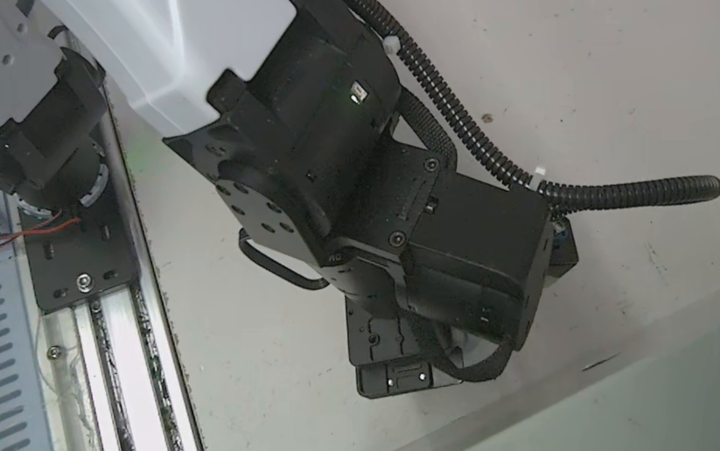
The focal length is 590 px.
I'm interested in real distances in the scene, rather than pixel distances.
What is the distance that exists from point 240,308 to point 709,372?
1.257 feet

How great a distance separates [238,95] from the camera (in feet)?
0.63

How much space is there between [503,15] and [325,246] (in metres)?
0.48

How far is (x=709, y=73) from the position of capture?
63.1 cm

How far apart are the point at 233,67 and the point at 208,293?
0.32 meters

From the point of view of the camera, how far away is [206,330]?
475mm

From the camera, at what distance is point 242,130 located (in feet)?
0.63

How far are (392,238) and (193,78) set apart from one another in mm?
90

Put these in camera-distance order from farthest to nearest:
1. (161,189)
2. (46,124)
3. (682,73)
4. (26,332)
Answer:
1. (682,73)
2. (161,189)
3. (26,332)
4. (46,124)

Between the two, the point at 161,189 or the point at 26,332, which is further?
the point at 161,189

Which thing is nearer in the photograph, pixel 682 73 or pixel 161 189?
pixel 161 189

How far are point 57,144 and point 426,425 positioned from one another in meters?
0.33

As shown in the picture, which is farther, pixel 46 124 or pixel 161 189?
pixel 161 189

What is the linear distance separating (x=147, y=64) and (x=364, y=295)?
148mm

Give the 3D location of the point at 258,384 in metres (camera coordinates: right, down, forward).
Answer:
(-0.075, 0.110, 0.467)

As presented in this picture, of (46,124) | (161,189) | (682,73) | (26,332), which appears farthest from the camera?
(682,73)

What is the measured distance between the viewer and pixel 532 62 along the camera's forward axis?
606 millimetres

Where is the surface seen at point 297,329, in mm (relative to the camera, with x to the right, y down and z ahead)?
(-48, 76, 483)

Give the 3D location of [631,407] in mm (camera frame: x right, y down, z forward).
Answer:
(65, 40, 142)

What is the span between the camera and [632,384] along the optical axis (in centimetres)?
14.4

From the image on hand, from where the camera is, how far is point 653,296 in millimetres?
529

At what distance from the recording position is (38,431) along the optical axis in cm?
43.6

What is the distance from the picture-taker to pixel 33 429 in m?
0.44
